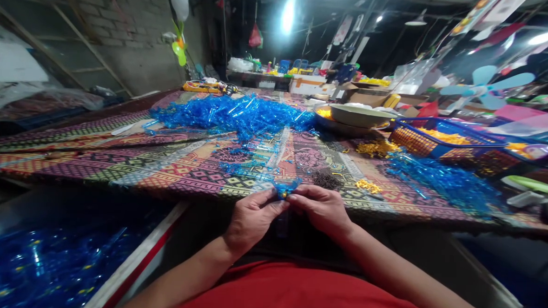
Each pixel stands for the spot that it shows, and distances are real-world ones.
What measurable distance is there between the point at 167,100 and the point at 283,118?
71.0cm

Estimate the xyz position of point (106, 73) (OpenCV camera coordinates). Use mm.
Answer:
(-1963, -1254, 1568)

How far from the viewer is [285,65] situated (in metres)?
2.65

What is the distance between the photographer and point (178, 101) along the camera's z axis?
2.754 ft

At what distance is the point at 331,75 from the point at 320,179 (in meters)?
1.11

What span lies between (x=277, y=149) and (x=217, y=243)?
1.305 feet

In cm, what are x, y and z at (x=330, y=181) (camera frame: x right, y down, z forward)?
(15.6, 10.2, 42.4)

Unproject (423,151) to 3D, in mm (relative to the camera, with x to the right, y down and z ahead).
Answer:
(543, -12, 583)

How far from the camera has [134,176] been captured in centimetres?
33.5

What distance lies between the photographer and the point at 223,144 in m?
0.52

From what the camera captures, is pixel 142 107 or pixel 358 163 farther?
pixel 142 107

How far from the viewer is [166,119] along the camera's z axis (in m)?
0.58

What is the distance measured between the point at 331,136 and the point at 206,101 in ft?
2.03

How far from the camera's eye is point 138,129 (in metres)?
0.52

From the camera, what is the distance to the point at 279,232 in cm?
25.0

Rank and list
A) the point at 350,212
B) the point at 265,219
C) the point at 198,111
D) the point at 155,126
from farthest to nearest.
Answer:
1. the point at 198,111
2. the point at 155,126
3. the point at 350,212
4. the point at 265,219

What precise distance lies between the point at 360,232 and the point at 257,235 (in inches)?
6.21

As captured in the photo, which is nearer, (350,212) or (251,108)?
(350,212)

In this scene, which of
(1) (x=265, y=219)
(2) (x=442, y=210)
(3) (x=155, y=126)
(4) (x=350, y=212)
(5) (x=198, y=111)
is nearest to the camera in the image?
(1) (x=265, y=219)

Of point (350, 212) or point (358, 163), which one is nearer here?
point (350, 212)

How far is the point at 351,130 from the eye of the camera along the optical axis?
714 millimetres

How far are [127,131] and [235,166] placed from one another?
0.45 metres

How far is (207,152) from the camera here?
1.516 ft
